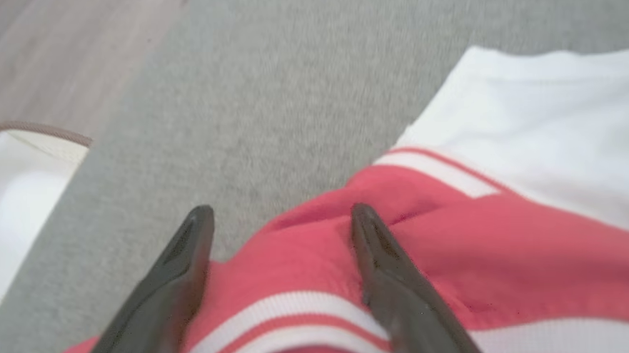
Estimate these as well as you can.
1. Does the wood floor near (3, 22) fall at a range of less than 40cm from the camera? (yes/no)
no
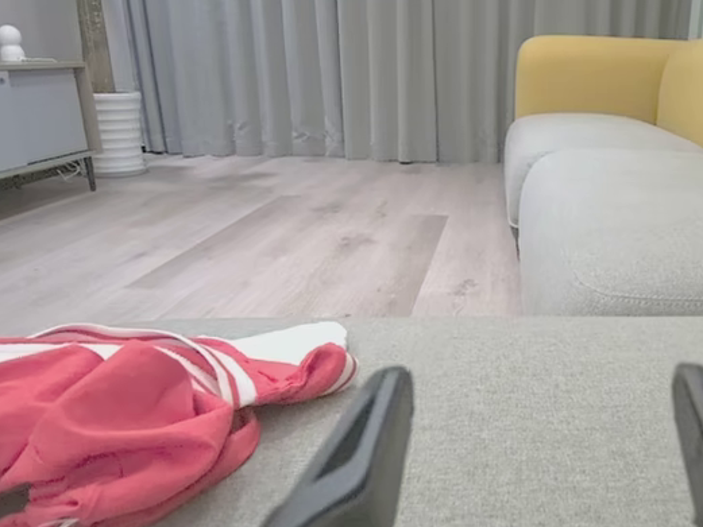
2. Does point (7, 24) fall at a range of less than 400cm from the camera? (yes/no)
yes
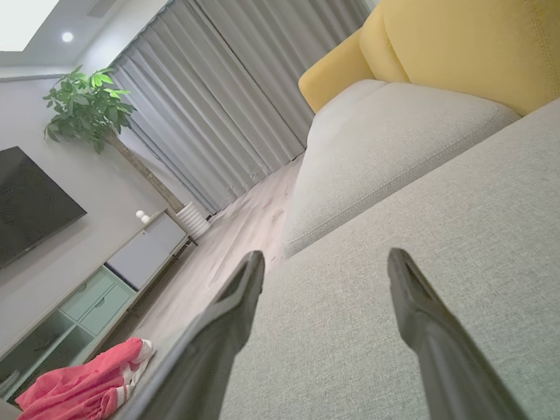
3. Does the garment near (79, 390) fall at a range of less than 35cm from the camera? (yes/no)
no
